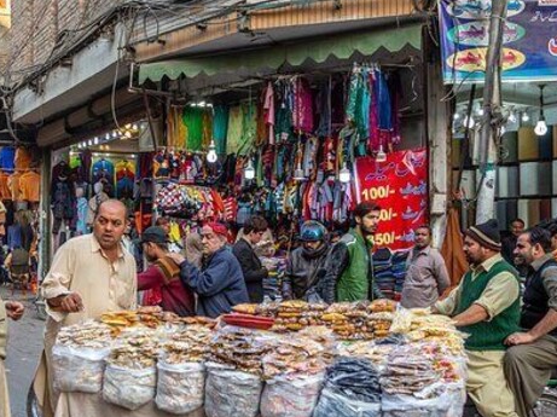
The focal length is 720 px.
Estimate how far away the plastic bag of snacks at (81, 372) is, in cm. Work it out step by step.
Endpoints: (52, 351), (108, 351)
True size ≈ 30.8 cm
Size in the image = 108 - 52 = 56 px
Distance from the camera = focal length * true size / size in the image = 720 * 30.8 / 56 = 396.0 cm
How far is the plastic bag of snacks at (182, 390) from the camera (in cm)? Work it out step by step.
Endpoints: (179, 362), (179, 414)
True size ≈ 26.4 cm
Size in the image = 414 - 362 = 52 px
Distance from the camera = focal length * true size / size in the image = 720 * 26.4 / 52 = 365.5 cm
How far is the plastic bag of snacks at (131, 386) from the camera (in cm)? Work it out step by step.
Endpoints: (101, 386), (155, 386)
True size ≈ 28.0 cm
Size in the image = 155 - 101 = 54 px
Distance from the camera = focal length * true size / size in the image = 720 * 28.0 / 54 = 373.3 cm
